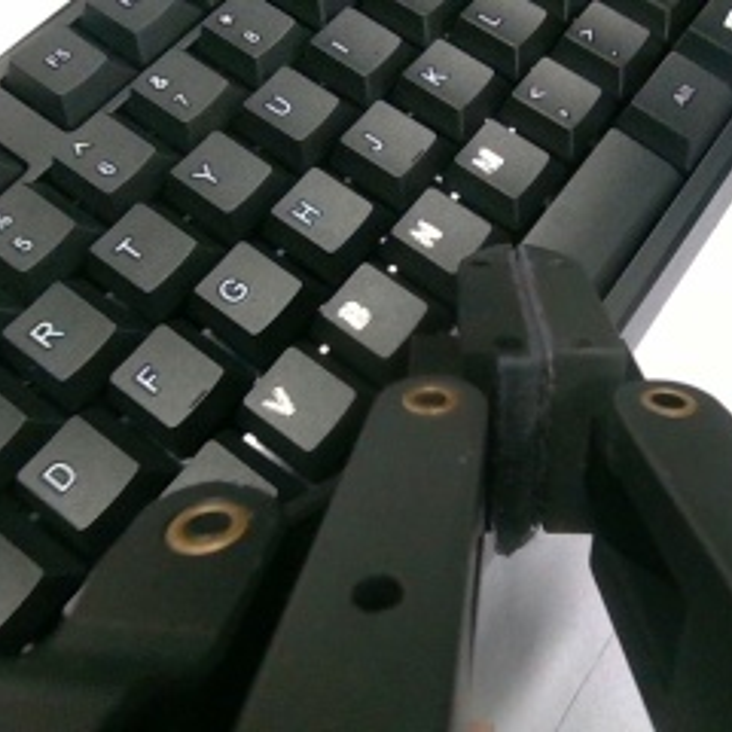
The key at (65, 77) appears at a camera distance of 5 inches.
